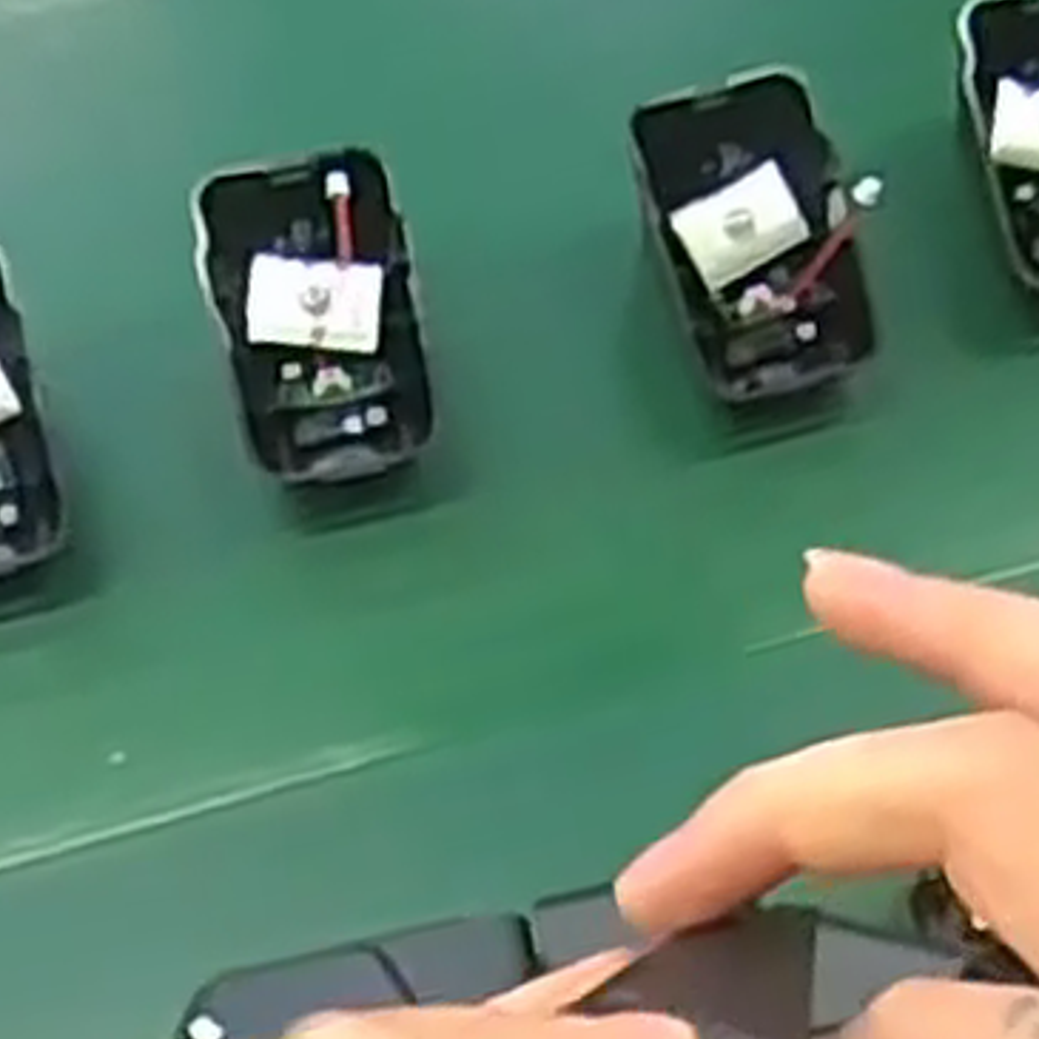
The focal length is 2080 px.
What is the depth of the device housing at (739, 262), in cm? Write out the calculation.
Endpoints: (715, 86), (824, 392)
True size ≈ 7.3 cm
Size in pixels = √((824 - 715)² + (392 - 86)²) = 325 px
Depth = focal length · true size / size in pixels = 2080 · 7.3 / 325 = 46.7 cm
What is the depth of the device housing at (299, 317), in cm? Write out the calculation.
Endpoints: (284, 161), (350, 485)
True size ≈ 7.2 cm
Size in pixels = √((350 - 284)² + (485 - 161)²) = 331 px
Depth = focal length · true size / size in pixels = 2080 · 7.2 / 331 = 45.2 cm
